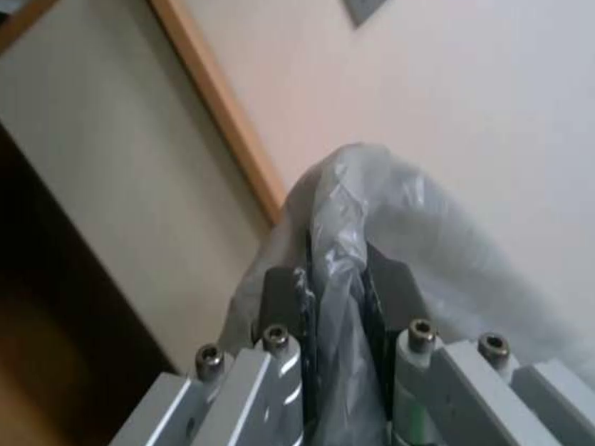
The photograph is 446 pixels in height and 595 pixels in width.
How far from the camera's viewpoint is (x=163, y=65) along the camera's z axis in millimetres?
308

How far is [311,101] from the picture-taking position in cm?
62.2

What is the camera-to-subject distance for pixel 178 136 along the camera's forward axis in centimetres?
32.1

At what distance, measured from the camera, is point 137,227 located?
13.09 inches

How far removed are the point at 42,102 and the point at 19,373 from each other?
1.004 ft

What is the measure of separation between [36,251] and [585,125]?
94.7cm

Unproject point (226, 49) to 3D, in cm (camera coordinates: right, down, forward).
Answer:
(-12.0, -22.3, 60.1)

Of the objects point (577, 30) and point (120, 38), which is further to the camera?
point (577, 30)

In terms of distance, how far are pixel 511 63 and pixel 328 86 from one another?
0.313 m

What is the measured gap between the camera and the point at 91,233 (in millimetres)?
327

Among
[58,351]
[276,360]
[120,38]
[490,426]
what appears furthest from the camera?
[58,351]

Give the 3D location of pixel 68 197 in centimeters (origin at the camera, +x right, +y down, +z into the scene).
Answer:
(-20.8, -1.7, 32.0)

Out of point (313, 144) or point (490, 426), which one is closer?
point (490, 426)

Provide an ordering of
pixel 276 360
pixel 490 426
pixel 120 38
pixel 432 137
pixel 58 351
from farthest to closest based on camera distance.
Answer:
pixel 432 137
pixel 58 351
pixel 120 38
pixel 276 360
pixel 490 426

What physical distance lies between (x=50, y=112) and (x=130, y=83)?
0.071m

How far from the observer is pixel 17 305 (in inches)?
19.55

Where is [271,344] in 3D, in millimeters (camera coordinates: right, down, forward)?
(-7, 25, 95)

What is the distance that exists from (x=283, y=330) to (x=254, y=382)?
20 millimetres

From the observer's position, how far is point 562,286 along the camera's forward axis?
2.160ft

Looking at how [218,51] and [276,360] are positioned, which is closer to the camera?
[276,360]

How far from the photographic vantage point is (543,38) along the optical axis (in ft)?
1.860

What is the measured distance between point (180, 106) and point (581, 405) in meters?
0.315

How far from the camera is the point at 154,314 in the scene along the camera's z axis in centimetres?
35.0
